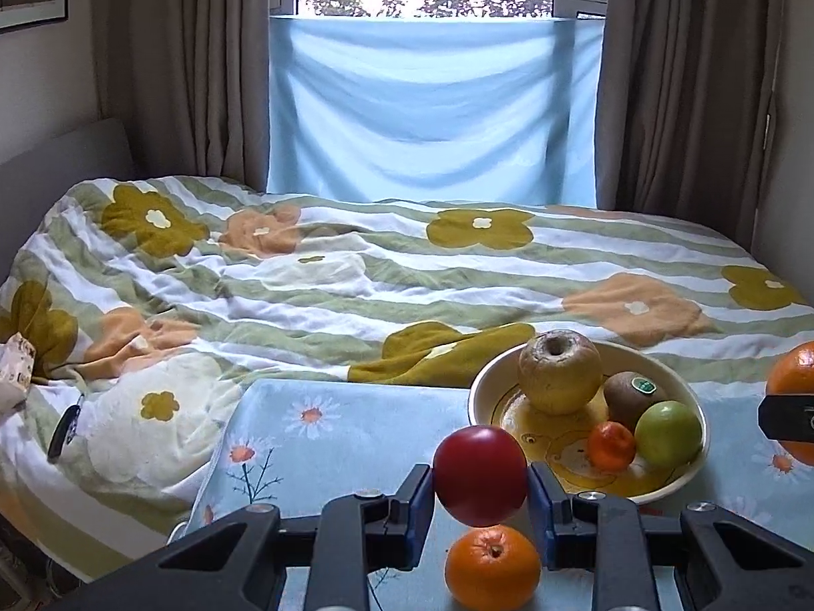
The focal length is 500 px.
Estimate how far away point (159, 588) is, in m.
0.06
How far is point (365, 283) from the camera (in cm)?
101.7
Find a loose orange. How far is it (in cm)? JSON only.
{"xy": [492, 568], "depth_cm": 27.4}
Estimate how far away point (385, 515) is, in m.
0.11
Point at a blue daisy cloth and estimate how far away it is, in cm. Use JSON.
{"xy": [329, 428], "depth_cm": 41.7}
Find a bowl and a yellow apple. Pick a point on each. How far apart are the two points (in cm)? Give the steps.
Bowl: at (490, 382), depth: about 43.6 cm
Yellow apple: at (559, 370), depth: about 39.5 cm
Offset in the image plane: about 5.6 cm
Depth offset = 43.6 - 39.5 = 4.1 cm
Total distance = sqrt(offset in the image plane^2 + depth offset^2) = sqrt(5.6^2 + 4.1^2) = 6.9 cm
